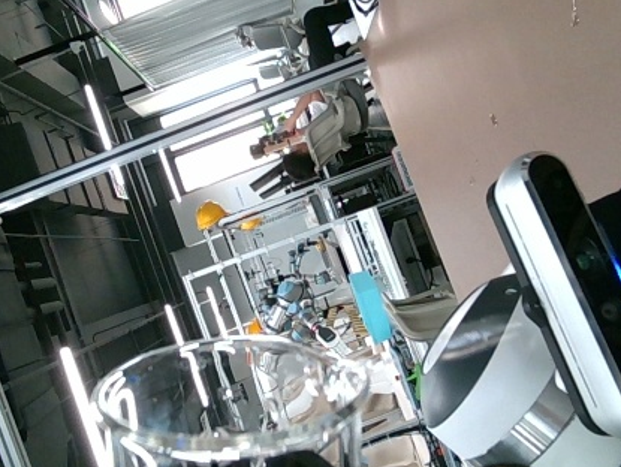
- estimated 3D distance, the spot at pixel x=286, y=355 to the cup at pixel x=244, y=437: 42 mm
